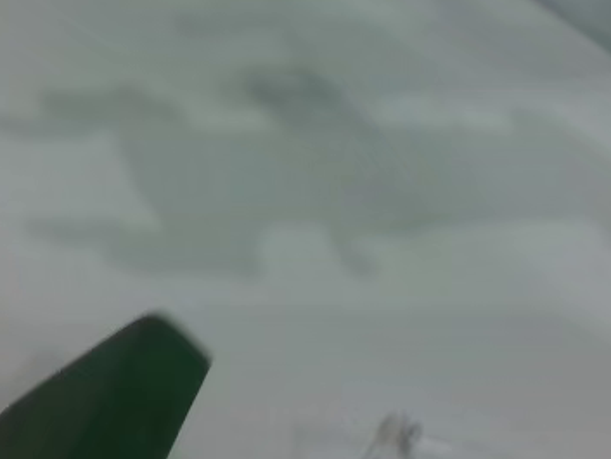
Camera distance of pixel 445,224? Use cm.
45.4 cm
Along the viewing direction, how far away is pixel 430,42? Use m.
0.579 m
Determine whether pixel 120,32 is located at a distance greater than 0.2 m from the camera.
yes
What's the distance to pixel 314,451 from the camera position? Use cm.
32.5 cm
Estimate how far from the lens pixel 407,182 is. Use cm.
46.2 cm
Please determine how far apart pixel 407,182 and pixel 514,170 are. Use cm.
8.2 cm
